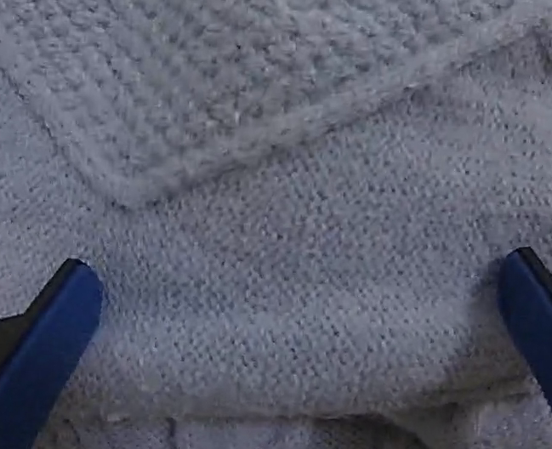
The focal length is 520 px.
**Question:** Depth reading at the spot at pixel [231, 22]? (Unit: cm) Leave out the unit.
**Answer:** 11.2

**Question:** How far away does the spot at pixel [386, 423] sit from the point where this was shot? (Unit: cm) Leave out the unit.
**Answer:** 11.8

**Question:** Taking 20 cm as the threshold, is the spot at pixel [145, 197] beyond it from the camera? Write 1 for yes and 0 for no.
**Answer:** 0

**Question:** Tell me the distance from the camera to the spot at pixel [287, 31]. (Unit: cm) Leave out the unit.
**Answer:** 11.0

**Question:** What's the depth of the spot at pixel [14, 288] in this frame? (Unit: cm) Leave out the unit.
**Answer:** 10.7

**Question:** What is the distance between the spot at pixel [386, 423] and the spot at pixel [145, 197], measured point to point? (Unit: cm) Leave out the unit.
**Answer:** 7.7

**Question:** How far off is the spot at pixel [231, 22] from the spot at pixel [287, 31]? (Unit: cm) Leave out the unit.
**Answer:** 1.3

